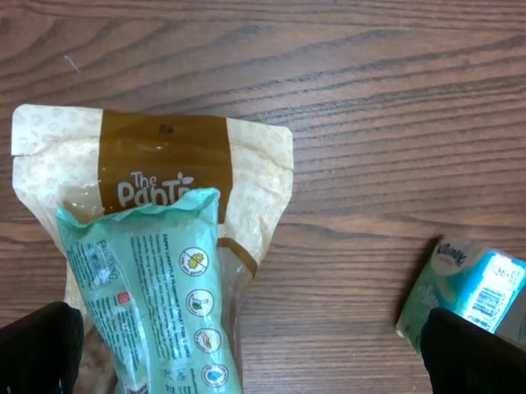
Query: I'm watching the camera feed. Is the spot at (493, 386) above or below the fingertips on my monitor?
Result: Below
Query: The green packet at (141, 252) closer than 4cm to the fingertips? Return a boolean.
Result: False
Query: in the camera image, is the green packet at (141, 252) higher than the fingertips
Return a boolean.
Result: True
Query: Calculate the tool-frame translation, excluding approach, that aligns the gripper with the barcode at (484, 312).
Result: 12.9cm to the right, 6.8cm down
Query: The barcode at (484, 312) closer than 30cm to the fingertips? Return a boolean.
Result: True
